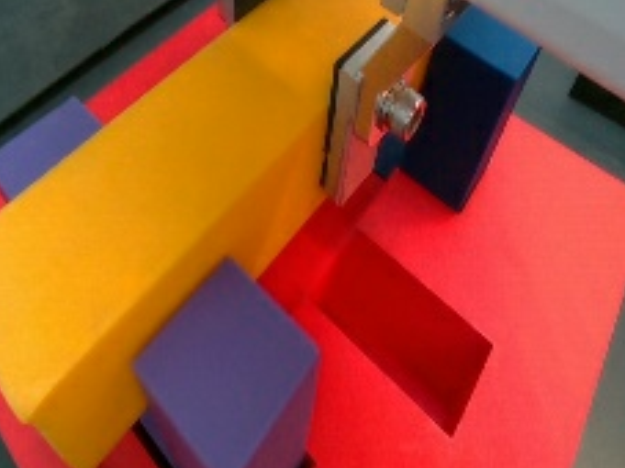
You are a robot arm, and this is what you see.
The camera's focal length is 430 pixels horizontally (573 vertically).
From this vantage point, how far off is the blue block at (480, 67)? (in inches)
5.9 inches
